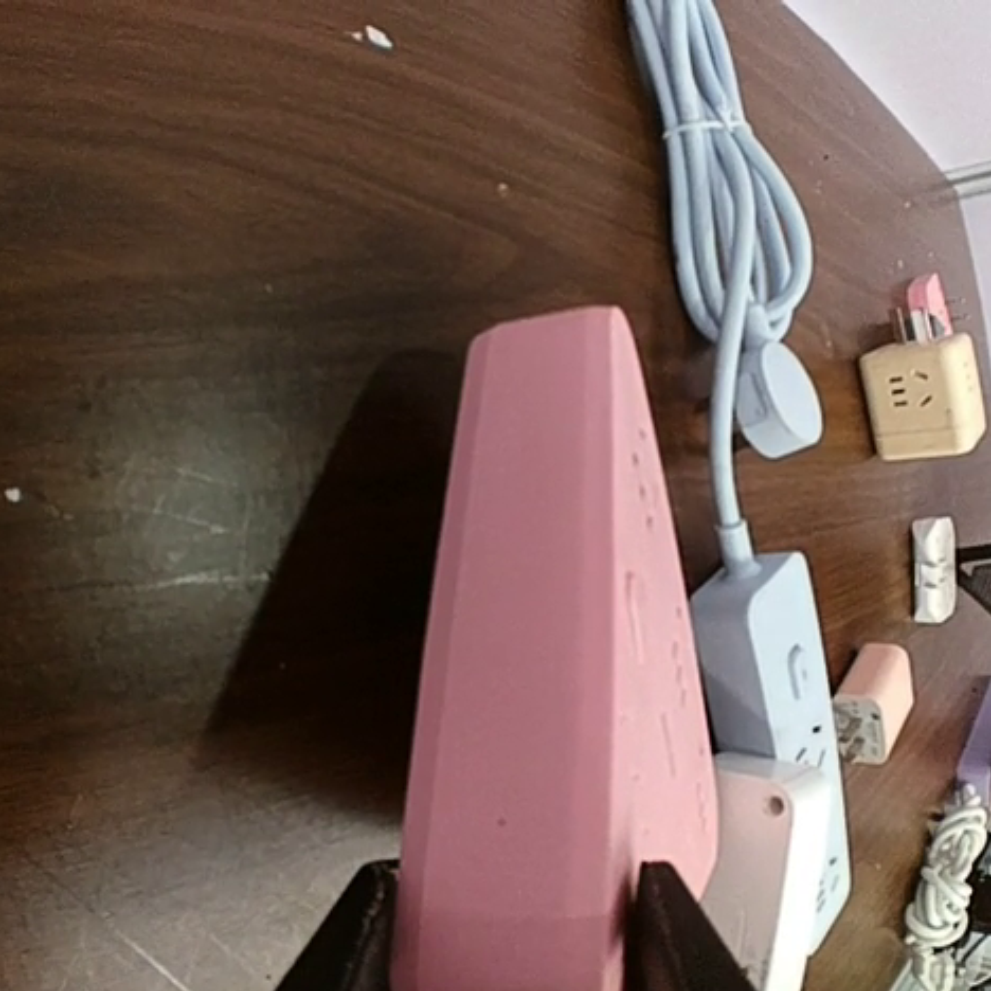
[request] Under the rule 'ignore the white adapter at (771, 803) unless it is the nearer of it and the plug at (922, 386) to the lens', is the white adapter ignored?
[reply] No.
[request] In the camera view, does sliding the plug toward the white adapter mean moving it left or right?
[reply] Left.
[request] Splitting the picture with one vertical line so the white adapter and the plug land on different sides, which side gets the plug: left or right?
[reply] Right.
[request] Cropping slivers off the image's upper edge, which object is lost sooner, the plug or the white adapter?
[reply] The plug.
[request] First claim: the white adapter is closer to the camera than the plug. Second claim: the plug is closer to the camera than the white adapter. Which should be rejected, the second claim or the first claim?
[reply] The second claim.
